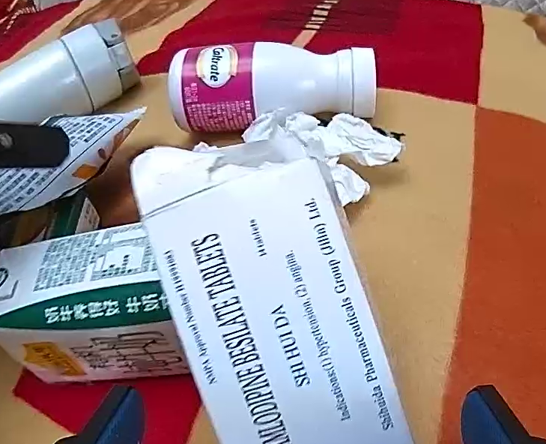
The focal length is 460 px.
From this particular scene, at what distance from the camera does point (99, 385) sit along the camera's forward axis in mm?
164

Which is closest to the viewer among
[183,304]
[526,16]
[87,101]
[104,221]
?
[183,304]

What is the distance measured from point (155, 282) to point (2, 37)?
636mm

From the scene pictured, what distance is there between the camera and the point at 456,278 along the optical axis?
0.170 m

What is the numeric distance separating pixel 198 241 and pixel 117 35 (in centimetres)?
23.9

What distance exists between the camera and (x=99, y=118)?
0.235m

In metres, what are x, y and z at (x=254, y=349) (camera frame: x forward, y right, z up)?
(0.105, -0.004, -0.029)

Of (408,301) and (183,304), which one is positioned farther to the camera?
(408,301)

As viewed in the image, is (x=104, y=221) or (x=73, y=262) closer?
(x=73, y=262)

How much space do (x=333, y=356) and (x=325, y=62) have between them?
0.172 metres

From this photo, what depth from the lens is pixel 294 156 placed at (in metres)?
0.113

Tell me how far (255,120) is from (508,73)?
0.572ft

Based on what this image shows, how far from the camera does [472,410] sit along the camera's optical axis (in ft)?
0.329

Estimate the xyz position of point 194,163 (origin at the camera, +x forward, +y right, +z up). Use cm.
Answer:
(11.3, -1.9, 1.4)

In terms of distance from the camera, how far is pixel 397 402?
9.9 cm

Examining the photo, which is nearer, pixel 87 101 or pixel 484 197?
pixel 484 197

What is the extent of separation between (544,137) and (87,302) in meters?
0.233

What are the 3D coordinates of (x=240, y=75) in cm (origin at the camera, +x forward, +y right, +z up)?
(22.7, -1.7, 7.5)

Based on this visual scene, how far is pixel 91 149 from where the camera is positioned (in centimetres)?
21.7

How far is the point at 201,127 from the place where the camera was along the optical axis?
245 mm

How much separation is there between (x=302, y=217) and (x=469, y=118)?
0.175 metres

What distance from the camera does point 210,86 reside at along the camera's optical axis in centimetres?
22.9

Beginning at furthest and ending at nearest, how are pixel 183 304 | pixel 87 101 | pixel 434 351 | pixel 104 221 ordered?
pixel 87 101, pixel 104 221, pixel 434 351, pixel 183 304
